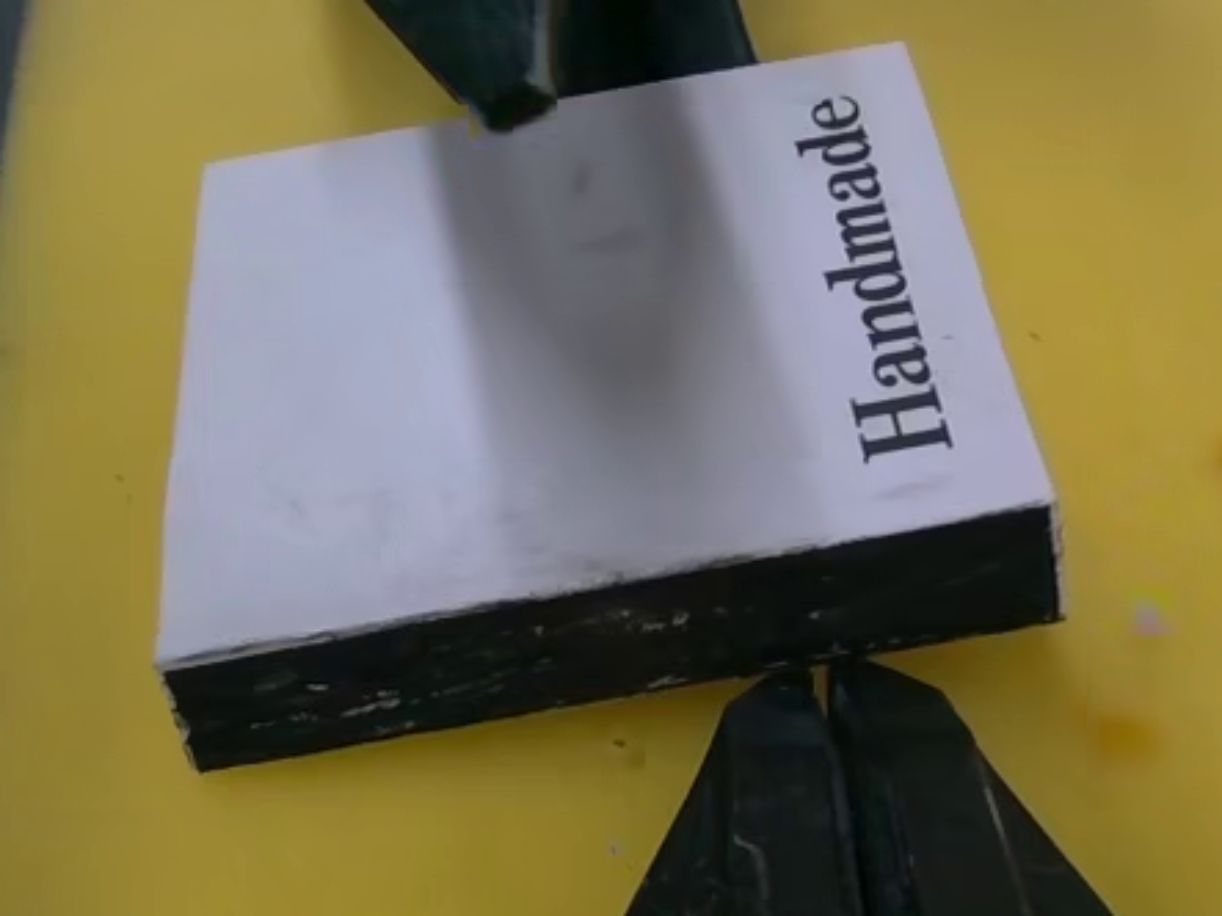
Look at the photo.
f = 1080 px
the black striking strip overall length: 8 cm
